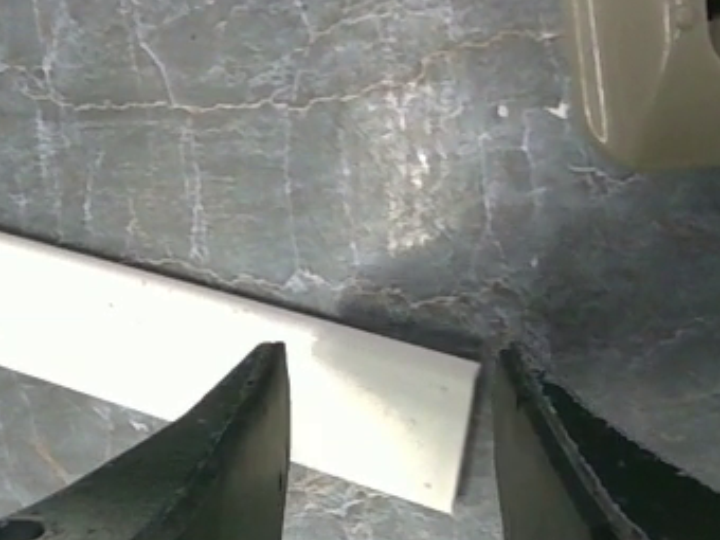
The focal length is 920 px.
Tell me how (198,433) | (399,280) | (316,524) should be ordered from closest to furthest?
(198,433), (399,280), (316,524)

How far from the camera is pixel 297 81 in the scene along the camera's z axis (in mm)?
154

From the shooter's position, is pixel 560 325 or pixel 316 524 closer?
pixel 560 325

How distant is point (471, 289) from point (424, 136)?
0.026m

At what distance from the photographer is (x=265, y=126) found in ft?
0.519

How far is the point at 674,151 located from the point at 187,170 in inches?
3.48

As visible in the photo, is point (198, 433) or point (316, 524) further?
point (316, 524)

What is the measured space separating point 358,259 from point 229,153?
0.030 meters

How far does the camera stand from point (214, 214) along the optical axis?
16.7 centimetres

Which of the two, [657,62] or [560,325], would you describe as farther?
[560,325]

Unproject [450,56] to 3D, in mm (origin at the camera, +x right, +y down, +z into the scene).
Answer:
(14, -33, 142)

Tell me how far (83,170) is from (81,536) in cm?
11.4

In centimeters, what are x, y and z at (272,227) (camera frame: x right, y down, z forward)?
(-1.5, -0.8, 16.3)

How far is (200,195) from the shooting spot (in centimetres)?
16.8

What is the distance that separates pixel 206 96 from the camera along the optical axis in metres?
0.162

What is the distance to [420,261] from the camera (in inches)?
6.04

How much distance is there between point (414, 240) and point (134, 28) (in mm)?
63

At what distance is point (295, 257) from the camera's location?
16.3cm

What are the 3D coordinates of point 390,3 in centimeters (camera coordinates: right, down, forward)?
(0.5, -4.2, 14.4)

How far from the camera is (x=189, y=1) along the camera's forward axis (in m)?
0.158

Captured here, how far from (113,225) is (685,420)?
4.30 inches

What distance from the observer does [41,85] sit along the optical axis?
175 mm

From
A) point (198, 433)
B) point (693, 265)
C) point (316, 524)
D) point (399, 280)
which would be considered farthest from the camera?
point (316, 524)
